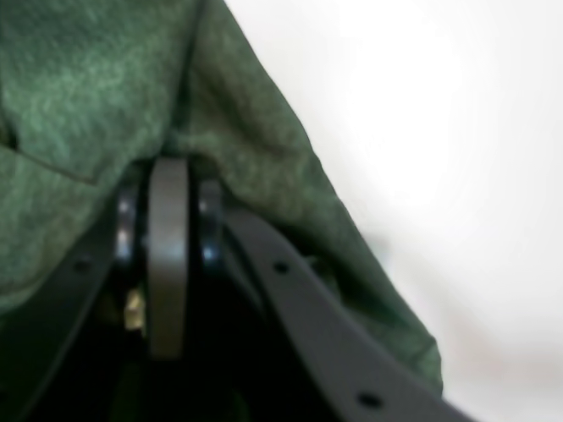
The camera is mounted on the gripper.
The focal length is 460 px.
Does the gap between the lens and the surface at (x=513, y=65) exceed 90 mm? Answer yes or no. Answer: yes
Compute the depth of the surface at (x=9, y=358) in camera coordinates. Answer: 56 mm
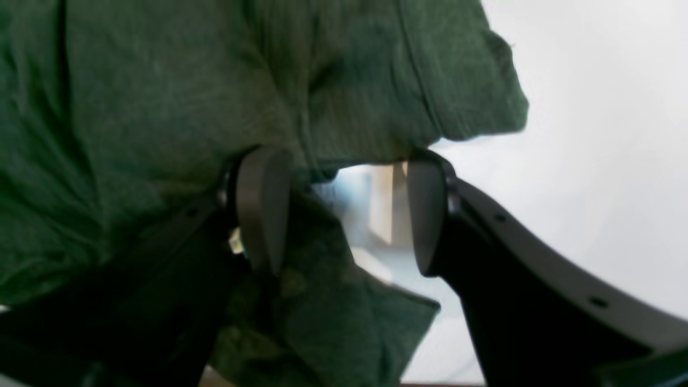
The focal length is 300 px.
Does the gap between the lens and the surface at (x=185, y=34) exceed 200 mm? Answer yes or no. Answer: no
Compute the depth of the surface at (x=416, y=47) in camera coordinates. Answer: 112 mm
